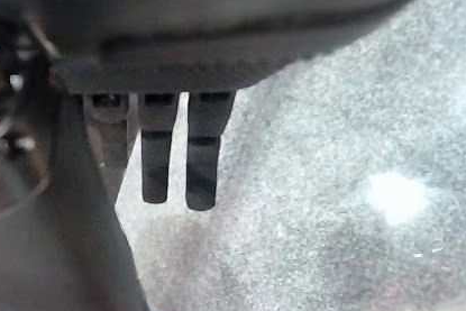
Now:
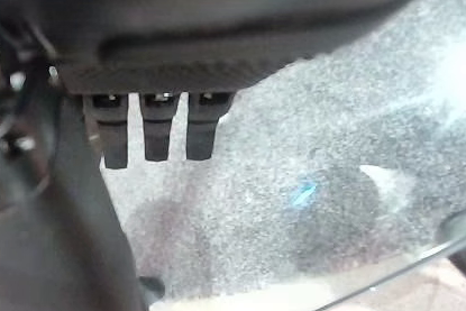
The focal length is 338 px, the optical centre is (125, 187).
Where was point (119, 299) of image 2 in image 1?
on the gripper
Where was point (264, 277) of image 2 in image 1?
out of view
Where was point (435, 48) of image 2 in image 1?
out of view
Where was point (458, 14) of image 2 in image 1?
out of view
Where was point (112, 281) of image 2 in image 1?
on the gripper
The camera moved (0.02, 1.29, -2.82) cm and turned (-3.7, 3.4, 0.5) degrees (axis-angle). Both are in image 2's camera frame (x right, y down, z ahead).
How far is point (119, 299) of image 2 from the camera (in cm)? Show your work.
Match in image 1: it moves with the camera, so can't triangulate
Depth by eye ~ 7.0 cm
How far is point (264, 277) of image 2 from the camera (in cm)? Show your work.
Match in image 1: out of view, so can't triangulate
Depth by eye ~ 47.2 cm
